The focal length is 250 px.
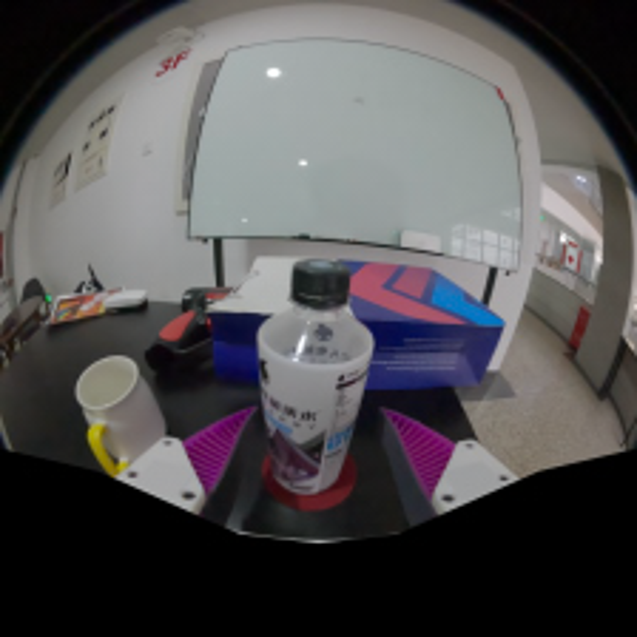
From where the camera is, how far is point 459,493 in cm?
6.0

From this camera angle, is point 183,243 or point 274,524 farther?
point 183,243

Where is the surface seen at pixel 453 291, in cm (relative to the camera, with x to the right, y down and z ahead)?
(23.7, -4.6, 39.2)

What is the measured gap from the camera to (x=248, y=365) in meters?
0.314

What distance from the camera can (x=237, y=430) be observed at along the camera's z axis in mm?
120

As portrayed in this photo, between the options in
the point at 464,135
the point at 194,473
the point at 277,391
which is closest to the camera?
the point at 194,473

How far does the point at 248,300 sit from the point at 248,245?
0.930 metres

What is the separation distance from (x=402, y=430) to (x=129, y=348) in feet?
1.461

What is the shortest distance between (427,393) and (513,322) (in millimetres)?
1521

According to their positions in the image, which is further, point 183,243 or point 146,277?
point 146,277

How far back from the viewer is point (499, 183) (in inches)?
24.23

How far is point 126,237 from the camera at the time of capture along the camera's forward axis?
46.28 inches

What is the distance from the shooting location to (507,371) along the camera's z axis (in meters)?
1.646

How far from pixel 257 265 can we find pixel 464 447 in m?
0.472

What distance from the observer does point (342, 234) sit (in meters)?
0.730

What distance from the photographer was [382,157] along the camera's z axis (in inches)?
25.08

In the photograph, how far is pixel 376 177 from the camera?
661 millimetres

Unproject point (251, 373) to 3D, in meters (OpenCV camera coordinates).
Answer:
(-0.090, 0.075, 0.319)

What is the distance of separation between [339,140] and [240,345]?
0.687m

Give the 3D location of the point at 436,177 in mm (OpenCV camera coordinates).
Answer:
(380, -452, 643)

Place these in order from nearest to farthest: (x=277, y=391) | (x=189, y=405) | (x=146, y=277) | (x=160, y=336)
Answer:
(x=277, y=391), (x=189, y=405), (x=160, y=336), (x=146, y=277)
